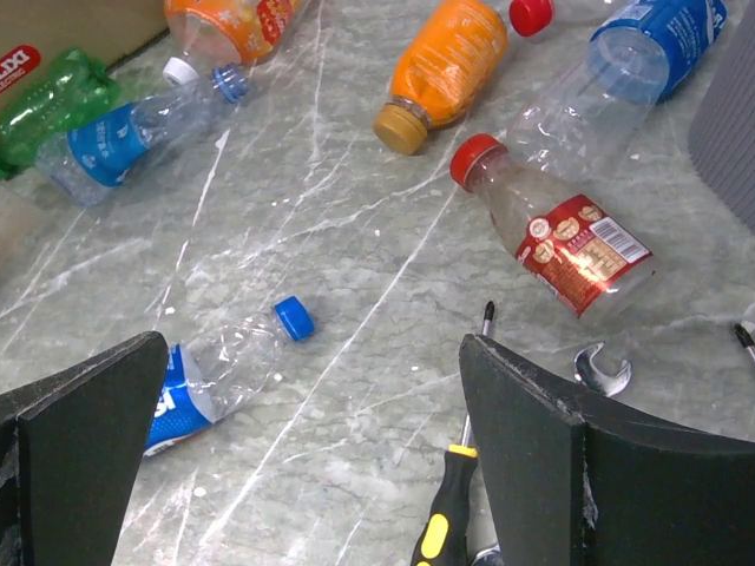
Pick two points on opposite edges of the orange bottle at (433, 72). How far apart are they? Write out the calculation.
True size ≈ 6.1 cm
Endpoints: (405, 53), (472, 99)
Apparent size = √((472 − 405)² + (99 − 53)²) = 81 px
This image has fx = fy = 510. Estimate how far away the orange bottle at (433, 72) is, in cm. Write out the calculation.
Distance = focal length × true size / apparent size = 510 × 6.1 / 81 = 38.4 cm
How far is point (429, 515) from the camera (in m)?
0.294
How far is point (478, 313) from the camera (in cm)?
35.1
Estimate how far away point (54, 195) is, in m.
0.497
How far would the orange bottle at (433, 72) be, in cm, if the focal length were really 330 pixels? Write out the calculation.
Distance = focal length × true size / apparent size = 330 × 6.1 / 81 = 24.9 cm
